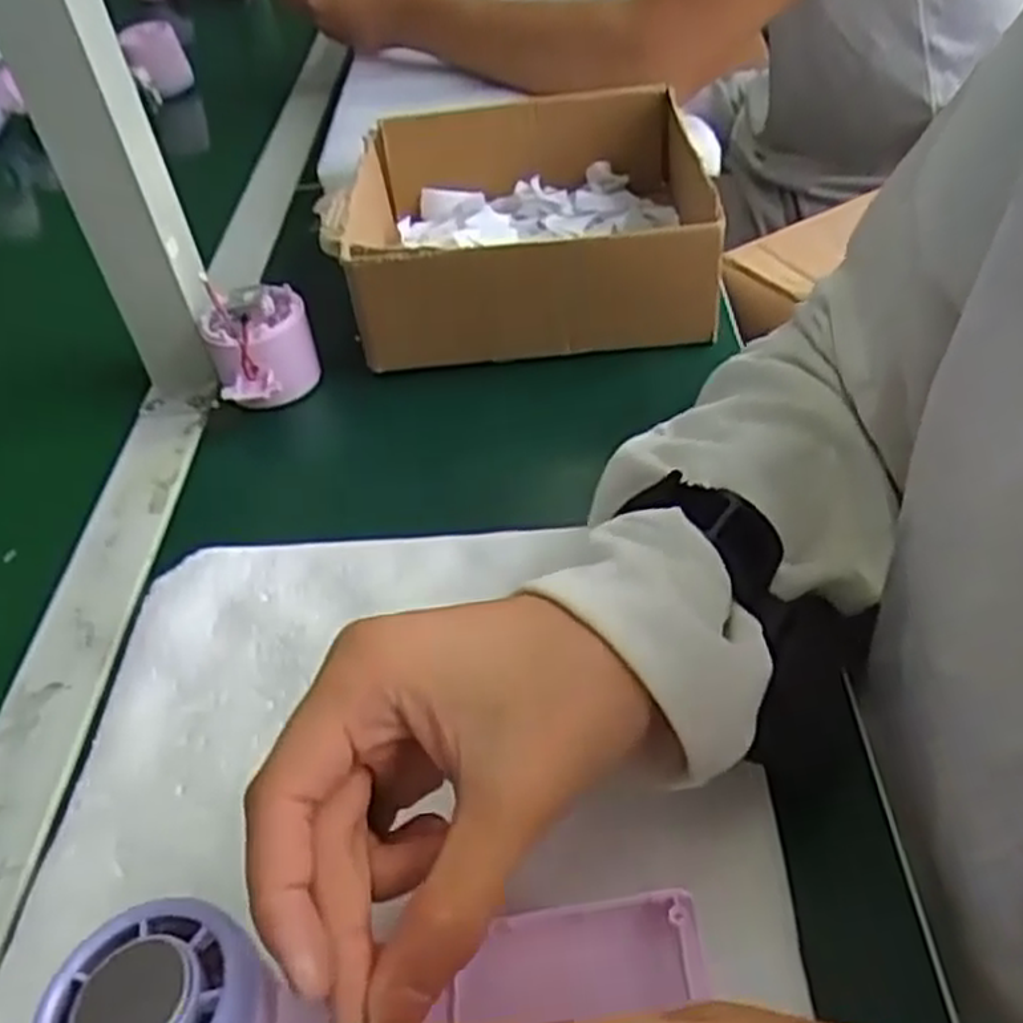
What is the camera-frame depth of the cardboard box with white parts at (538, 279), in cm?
59.6
